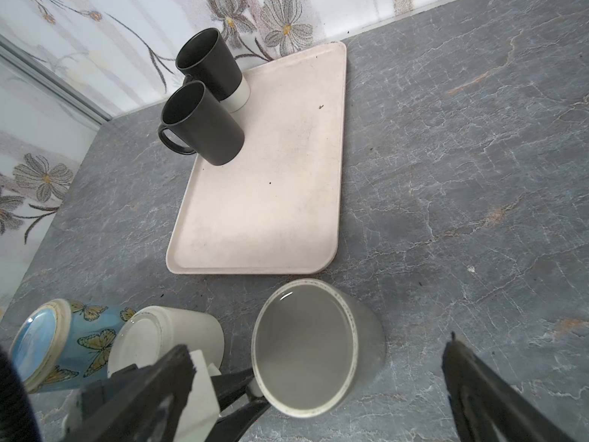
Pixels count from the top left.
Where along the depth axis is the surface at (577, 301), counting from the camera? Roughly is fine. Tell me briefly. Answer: The z-distance from the camera to the surface at (577, 301) is 0.19 m.
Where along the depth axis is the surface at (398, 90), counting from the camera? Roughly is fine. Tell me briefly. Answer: The z-distance from the camera to the surface at (398, 90) is 0.35 m.
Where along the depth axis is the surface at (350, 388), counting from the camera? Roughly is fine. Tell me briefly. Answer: The z-distance from the camera to the surface at (350, 388) is 0.15 m.
